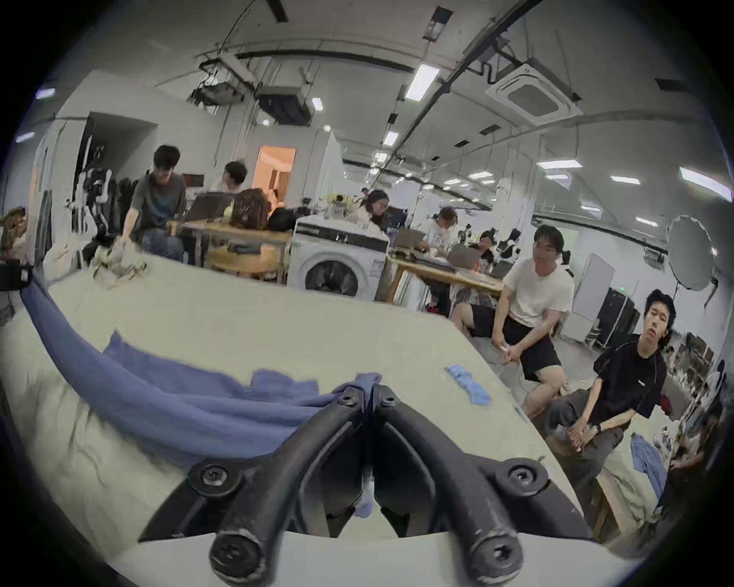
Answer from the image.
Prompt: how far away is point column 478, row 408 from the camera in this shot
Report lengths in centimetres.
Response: Approx. 50.8 centimetres.

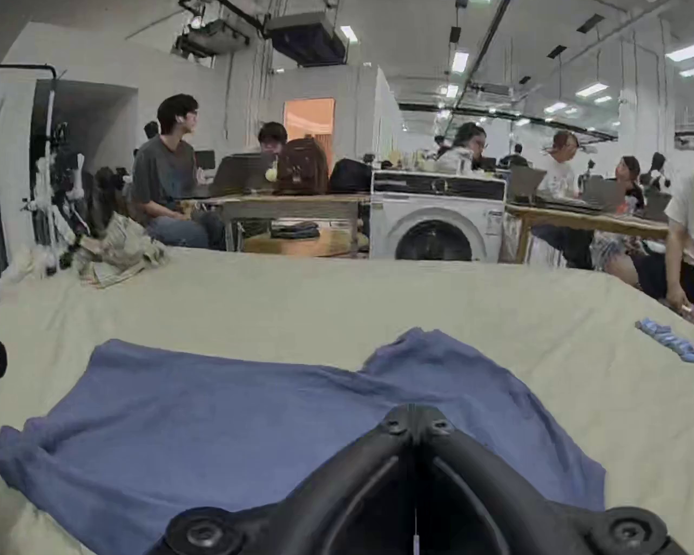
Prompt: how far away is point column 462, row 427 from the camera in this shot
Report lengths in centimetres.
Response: Approx. 28.2 centimetres.

